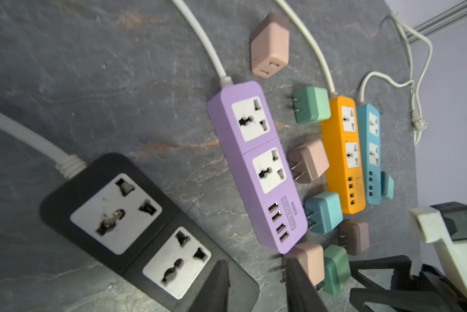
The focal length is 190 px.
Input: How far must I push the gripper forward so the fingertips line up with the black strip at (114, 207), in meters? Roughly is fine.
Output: 0.03 m
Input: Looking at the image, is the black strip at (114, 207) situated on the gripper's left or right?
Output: left
